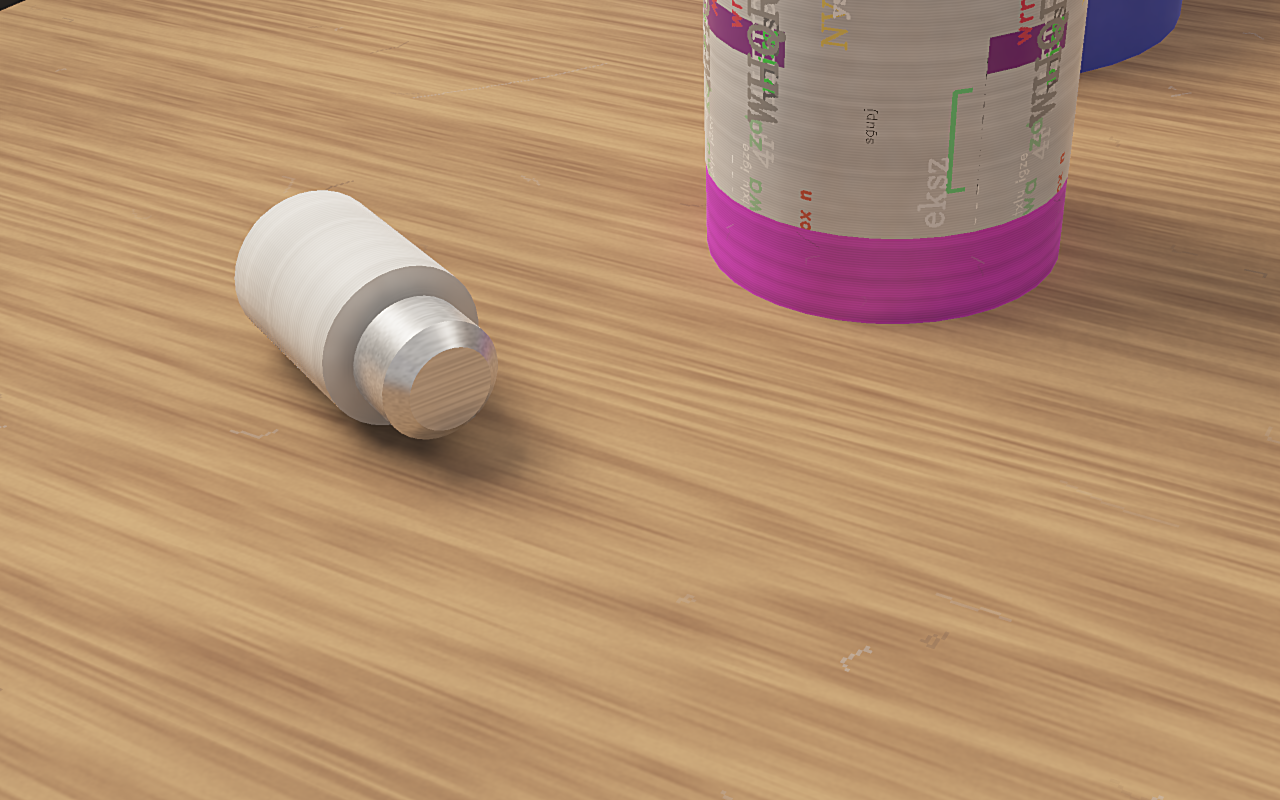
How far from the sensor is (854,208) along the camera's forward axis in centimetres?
25.6

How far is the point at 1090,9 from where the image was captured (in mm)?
339

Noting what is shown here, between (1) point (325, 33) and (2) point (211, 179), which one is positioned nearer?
(2) point (211, 179)

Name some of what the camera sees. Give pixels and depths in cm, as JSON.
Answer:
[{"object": "plug", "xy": [366, 315], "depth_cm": 23.5}]

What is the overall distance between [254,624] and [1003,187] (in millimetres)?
127

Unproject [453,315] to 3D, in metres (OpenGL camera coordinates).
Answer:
(-0.025, 0.012, -0.232)

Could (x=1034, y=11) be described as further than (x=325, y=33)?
No

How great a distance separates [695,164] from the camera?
317 mm

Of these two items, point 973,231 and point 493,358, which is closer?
point 493,358

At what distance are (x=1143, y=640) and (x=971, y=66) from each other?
3.44 inches

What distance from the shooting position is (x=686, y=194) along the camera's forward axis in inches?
12.06

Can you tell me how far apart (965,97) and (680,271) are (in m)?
0.059

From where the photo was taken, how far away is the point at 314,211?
0.250m

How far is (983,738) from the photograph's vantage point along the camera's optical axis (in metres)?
0.190

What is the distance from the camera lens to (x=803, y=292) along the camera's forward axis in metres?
0.268

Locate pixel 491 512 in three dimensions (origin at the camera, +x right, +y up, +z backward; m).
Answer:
(-0.020, -0.015, -0.228)

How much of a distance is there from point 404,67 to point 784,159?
0.131m

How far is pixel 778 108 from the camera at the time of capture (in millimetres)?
254
